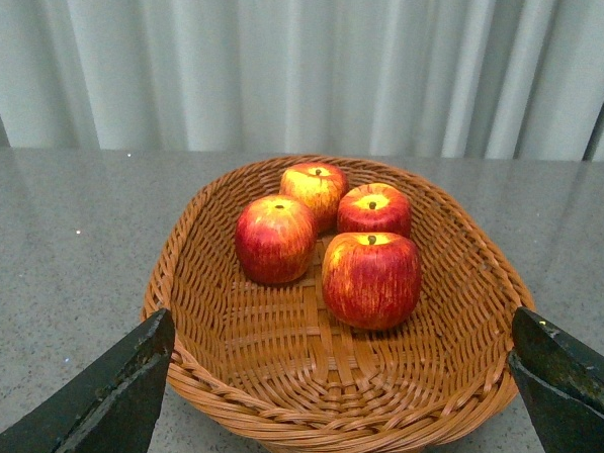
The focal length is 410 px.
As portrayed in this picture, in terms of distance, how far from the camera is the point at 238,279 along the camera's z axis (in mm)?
341

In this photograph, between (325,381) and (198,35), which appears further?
(198,35)

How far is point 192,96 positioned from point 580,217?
561mm

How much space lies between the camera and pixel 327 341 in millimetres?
286

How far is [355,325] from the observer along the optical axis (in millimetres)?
279

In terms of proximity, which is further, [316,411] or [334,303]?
[334,303]

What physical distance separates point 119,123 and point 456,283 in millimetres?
585

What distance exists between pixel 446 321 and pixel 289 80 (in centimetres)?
45.0

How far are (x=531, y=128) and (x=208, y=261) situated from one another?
60.7cm

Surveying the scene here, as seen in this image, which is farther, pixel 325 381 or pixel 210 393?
pixel 325 381

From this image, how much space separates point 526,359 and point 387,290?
168 millimetres

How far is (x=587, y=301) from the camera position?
1.147 ft

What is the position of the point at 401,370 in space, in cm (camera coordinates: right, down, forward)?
(6.5, 9.4, 26.2)

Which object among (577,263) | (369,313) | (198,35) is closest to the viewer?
(369,313)

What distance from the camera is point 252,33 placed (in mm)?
620

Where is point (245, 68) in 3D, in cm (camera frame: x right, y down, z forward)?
(-9.1, -25.3, 64.7)

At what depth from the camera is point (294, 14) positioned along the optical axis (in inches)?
22.29

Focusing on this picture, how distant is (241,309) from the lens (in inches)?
12.23

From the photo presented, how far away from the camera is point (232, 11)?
1.980ft

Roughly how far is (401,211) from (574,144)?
1.634 feet

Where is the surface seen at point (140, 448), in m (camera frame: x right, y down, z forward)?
(-0.033, 0.046, 0.082)

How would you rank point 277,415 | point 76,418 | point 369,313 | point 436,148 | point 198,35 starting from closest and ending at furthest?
point 76,418 < point 277,415 < point 369,313 < point 198,35 < point 436,148

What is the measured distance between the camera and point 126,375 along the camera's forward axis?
2.97 inches
